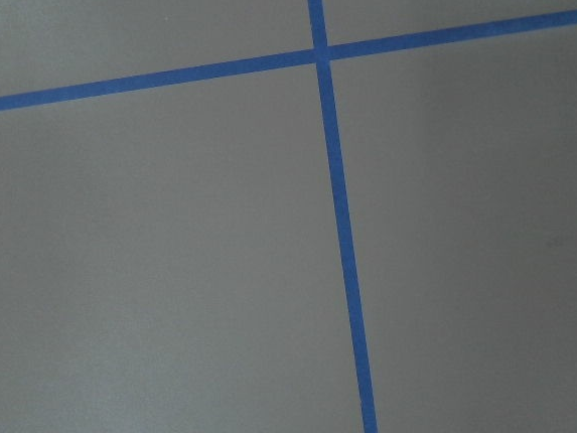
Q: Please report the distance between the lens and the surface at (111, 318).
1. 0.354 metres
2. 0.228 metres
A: 1.
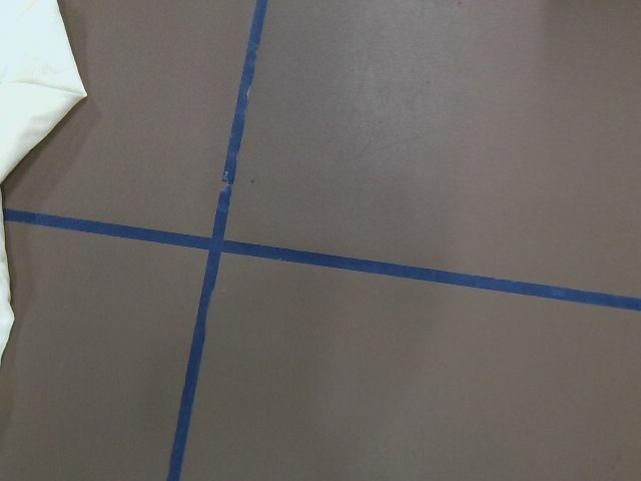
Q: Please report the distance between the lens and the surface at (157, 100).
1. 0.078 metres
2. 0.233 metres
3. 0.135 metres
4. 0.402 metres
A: 4.
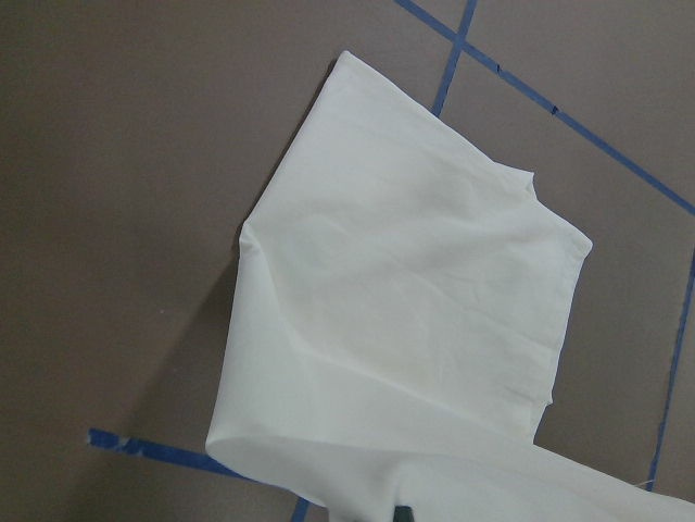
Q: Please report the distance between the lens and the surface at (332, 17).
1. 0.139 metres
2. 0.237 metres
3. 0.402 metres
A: 3.
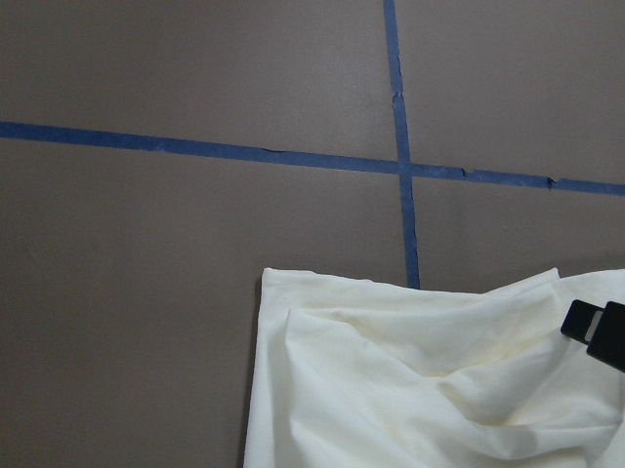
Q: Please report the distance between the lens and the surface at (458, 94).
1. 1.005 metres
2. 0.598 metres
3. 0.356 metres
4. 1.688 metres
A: 3.
